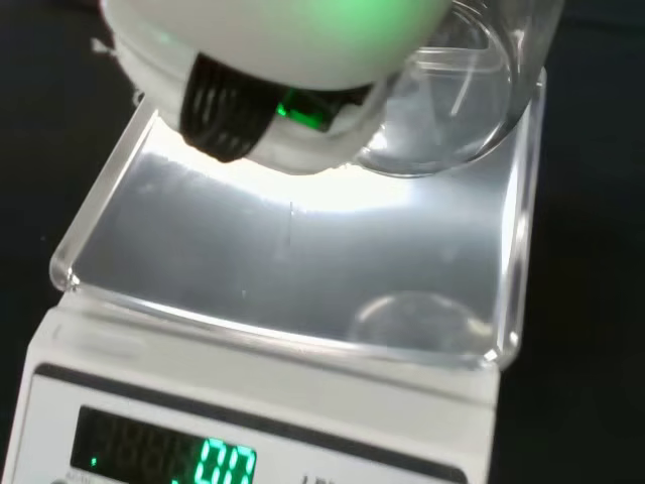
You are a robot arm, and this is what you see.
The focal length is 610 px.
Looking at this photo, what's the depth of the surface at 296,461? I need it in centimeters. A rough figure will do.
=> 23
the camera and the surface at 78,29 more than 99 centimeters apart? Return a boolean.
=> false
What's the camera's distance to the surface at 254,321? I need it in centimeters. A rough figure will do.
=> 24
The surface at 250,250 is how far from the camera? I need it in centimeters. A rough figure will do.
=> 26
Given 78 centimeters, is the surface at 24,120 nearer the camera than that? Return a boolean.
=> true
